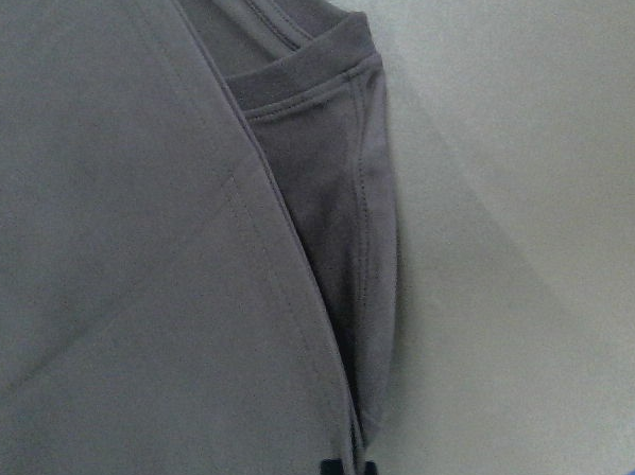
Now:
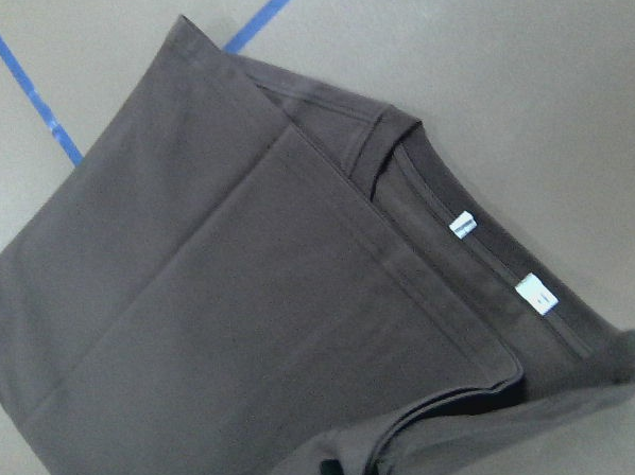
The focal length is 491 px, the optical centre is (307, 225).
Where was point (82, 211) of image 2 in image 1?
out of view
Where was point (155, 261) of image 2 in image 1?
out of view
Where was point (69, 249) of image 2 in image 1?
out of view
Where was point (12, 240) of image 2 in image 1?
out of view
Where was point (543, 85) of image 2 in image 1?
out of view
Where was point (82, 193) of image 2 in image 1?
out of view
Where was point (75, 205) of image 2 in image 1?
out of view
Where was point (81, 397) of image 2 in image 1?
out of view
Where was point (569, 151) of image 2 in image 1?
out of view
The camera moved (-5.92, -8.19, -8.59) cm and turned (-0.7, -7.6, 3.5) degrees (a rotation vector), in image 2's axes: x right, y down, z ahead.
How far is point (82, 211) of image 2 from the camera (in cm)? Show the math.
Match in image 1: out of view, so can't triangulate
Estimated depth ≈ 36.6 cm
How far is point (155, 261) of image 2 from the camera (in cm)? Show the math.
Match in image 1: out of view, so can't triangulate
Estimated depth ≈ 34.8 cm
